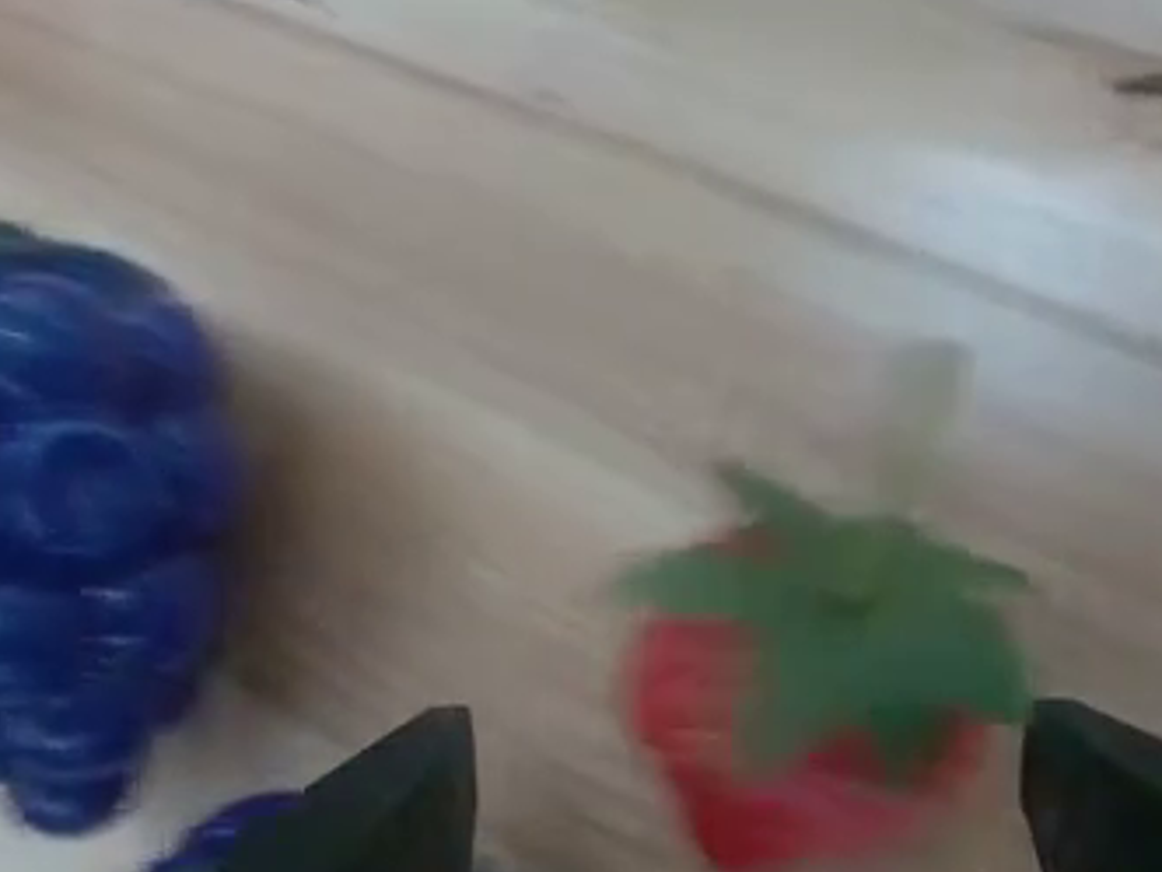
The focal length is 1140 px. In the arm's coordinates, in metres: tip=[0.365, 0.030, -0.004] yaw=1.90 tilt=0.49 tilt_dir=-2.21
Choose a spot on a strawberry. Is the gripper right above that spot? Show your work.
Strawberry: pixel (824, 684)
Spot straight below the gripper: (758, 739)
Offset right in the picture ~ 0.006 m
Offset up in the picture ~ 0.005 m
Picture right, in the arm's axes = (cos(yaw), sin(yaw)) = (cos(1.90), sin(1.90)) = (-0.323, 0.946)
Picture up, in the arm's axes = (-sin(yaw), cos(yaw)) = (-0.946, -0.323)
Move = offset right * picture right + offset up * picture up = 0.006 * (-0.323, 0.946) + 0.005 * (-0.946, -0.323) = (-0.007, 0.004) m
New position = tip + move = (0.365, 0.030) + (-0.007, 0.004) = (0.358, 0.034) m
Distance to move = sqrt((-0.007)**2 + 0.004**2) = 0.008 m
Lined up (within 0.02 m)? 0.008 < 0.02, so yes
